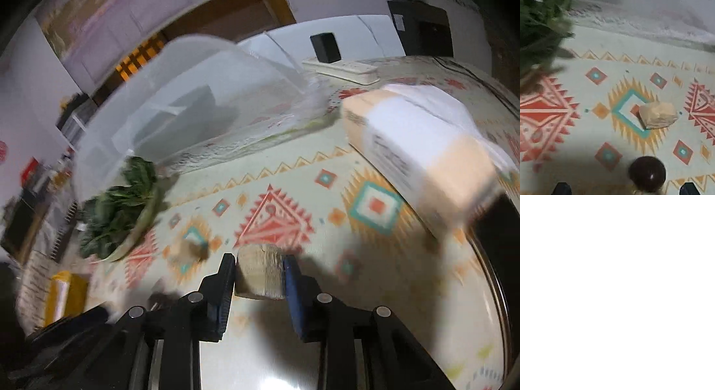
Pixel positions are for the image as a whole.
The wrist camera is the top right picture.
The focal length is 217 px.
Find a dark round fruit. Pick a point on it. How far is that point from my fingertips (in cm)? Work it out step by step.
Where the fingertips would meet: at (625, 186), depth ≈ 13.1 cm
Dark round fruit: at (647, 173), depth ≈ 15.3 cm
Ahead = object depth - fingertip depth = 15.3 - 13.1 = 2.2 cm
Right of the fingertips ≈ 1.5 cm
Down from the fingertips ≈ -0.3 cm
Distance = sqrt(ahead^2 + right^2 + down^2) = sqrt(2.2^2 + 1.5^2 + (-0.3)^2) = 2.7 cm
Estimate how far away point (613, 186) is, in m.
0.158
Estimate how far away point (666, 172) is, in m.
0.178
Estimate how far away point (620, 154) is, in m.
0.175
